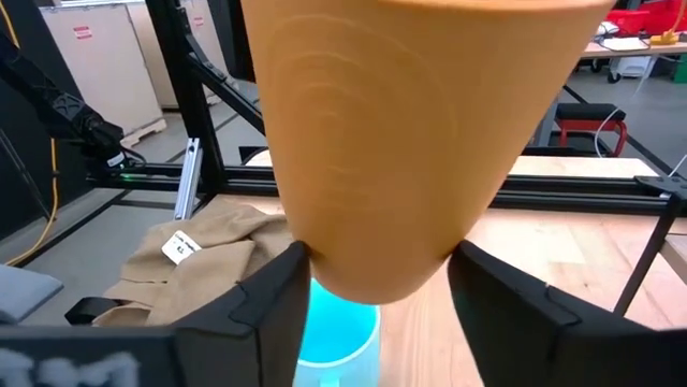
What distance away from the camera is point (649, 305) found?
367 millimetres

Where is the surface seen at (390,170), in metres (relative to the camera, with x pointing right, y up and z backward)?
(0.009, 0.005, -0.068)

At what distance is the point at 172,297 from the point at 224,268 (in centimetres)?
6.7

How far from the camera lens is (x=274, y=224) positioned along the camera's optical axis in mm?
502

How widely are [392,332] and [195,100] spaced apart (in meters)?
0.433

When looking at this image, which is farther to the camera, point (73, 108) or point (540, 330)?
point (73, 108)

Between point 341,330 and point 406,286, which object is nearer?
point 406,286

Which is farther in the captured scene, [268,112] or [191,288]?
[191,288]

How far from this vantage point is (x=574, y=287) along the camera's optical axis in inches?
15.64

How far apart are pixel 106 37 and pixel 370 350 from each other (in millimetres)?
3145

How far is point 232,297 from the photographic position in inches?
2.70

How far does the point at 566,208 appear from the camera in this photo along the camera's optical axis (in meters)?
0.518

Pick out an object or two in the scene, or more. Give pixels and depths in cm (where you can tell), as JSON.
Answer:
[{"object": "white tag", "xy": [178, 249]}, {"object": "tan cloth", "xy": [204, 263], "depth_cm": 42.7}]

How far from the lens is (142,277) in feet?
1.518

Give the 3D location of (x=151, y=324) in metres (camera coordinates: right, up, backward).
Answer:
(-0.215, -0.144, -0.383)

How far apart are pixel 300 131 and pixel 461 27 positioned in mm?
34

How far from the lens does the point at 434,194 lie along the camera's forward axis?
0.240 feet

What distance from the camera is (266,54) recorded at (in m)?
0.062
